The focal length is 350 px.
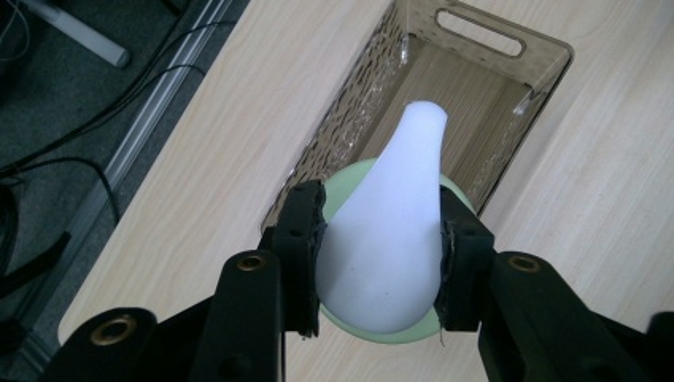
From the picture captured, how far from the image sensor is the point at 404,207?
0.091 m

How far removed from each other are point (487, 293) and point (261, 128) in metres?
0.352

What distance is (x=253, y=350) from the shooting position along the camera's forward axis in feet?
0.162

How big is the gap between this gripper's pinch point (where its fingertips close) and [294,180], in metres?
0.208

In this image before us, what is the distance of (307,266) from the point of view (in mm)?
78

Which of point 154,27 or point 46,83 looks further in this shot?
point 46,83

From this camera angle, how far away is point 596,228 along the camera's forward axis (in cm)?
31.5

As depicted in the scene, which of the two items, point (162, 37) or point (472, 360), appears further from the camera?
point (162, 37)

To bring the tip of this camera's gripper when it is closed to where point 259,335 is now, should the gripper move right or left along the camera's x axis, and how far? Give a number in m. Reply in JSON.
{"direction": "left", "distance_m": 0.022}

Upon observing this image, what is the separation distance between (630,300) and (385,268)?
1.117ft

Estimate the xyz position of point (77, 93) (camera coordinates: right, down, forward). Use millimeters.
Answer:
(-918, -346, 1212)

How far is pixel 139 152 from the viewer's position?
1.136m

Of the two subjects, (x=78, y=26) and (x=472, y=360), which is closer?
(x=472, y=360)

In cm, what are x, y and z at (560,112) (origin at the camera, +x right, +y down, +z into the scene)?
(21.9, -7.6, 33.3)

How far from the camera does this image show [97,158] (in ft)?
3.831

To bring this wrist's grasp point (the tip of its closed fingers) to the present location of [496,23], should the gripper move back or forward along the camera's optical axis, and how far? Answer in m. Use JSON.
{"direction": "forward", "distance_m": 0.169}

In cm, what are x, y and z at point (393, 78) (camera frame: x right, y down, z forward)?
(6.2, -11.9, 36.8)

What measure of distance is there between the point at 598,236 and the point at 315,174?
272 millimetres

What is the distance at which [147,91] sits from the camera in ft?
3.771

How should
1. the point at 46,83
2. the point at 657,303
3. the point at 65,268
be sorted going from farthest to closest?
the point at 46,83 → the point at 65,268 → the point at 657,303

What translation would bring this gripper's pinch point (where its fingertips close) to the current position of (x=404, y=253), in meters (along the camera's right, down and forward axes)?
(0.007, 0.009, -0.026)

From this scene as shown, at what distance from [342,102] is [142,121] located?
1.063m

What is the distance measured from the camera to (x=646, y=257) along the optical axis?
0.999 ft

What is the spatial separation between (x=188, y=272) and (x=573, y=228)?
1.322 feet

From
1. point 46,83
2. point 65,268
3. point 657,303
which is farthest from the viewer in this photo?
point 46,83

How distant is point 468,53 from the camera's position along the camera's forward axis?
1.135 ft
